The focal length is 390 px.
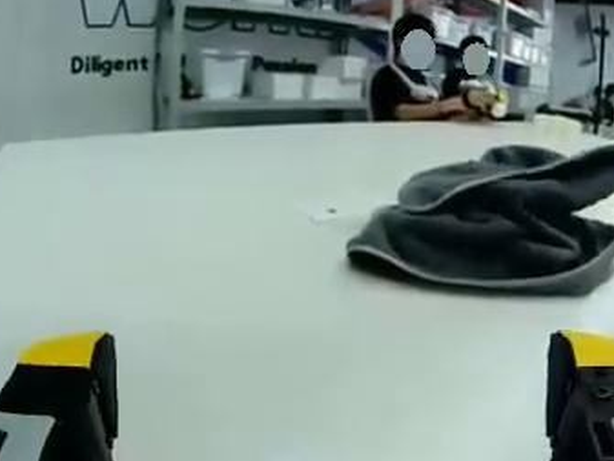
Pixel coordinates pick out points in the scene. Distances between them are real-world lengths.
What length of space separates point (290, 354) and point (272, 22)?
2819mm

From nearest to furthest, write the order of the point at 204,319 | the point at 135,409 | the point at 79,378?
the point at 79,378, the point at 135,409, the point at 204,319

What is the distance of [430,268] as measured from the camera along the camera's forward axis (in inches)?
12.09

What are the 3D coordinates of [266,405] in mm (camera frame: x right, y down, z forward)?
(-21, 92, 186)

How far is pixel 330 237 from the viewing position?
38.0 cm

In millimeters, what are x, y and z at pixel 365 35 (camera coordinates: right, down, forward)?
(488, -1642, 2954)

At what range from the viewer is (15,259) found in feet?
0.906

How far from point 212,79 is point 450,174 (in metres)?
2.005

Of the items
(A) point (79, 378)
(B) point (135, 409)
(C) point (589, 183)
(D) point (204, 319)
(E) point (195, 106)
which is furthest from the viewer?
(E) point (195, 106)

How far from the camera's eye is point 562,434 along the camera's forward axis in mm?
69

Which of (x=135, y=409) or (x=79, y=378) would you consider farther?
(x=135, y=409)

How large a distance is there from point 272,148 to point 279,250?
425 millimetres

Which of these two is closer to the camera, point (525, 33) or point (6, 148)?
point (6, 148)

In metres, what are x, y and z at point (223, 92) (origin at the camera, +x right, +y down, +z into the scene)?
(-0.501, -0.797, 2.125)

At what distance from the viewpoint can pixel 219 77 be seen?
81.59 inches

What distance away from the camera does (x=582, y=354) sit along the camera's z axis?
84 millimetres

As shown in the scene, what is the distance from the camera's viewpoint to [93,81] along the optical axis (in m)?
2.055

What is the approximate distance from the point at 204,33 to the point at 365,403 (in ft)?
8.722

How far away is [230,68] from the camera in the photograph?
207.9 centimetres

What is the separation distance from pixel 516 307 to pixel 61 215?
45.5 cm

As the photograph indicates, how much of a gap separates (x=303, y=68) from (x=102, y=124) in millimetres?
1578

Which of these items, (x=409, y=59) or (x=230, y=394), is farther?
(x=409, y=59)

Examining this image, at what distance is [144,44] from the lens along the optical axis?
2.139 meters
